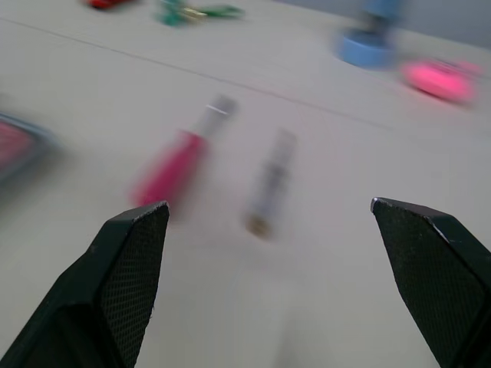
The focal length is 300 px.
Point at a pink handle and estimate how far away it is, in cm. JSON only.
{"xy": [176, 169], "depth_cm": 22.7}
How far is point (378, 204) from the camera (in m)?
0.097
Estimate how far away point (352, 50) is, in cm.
42.2
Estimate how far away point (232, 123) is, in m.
0.293
